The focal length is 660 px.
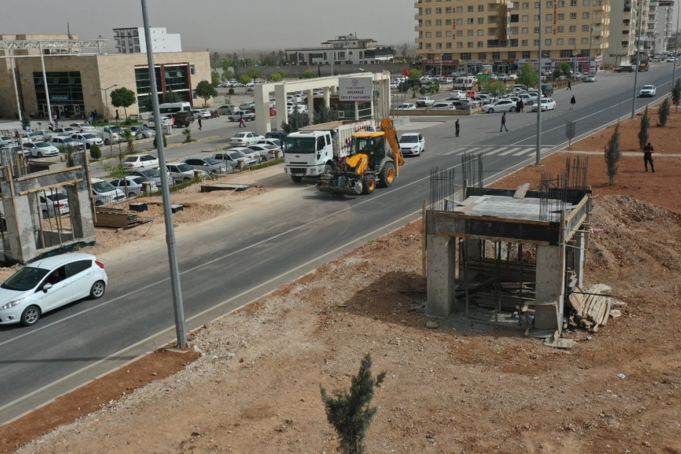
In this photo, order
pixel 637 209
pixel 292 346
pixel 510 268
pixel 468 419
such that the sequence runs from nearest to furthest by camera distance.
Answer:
1. pixel 468 419
2. pixel 292 346
3. pixel 510 268
4. pixel 637 209

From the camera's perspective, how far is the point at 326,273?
1973cm

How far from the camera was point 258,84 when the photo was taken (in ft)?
162

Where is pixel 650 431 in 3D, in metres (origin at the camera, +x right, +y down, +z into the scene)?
(4.91, 3.24, 10.28)

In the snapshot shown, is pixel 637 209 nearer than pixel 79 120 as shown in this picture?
Yes

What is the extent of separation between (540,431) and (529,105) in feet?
200

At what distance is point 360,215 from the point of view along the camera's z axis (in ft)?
90.2

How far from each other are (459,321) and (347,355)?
10.9 ft

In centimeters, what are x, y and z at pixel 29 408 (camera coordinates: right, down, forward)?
(-601, 350, 1283)

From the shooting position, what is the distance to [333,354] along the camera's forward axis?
1414 centimetres

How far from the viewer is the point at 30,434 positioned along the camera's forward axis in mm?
11665

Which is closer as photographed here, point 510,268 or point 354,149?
point 510,268

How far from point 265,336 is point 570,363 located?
22.4 ft

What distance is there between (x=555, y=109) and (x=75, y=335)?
194 feet

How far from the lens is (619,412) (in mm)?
10953

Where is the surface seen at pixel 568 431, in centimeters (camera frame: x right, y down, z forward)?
(367, 328, 1048)

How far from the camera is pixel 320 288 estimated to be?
1851 centimetres

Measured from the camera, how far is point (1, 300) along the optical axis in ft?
55.7

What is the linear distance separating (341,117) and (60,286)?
1269 inches

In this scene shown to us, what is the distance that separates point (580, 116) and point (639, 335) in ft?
163

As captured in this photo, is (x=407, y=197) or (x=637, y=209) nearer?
(x=637, y=209)

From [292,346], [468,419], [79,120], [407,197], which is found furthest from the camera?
[79,120]

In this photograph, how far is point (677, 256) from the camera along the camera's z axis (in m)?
19.0
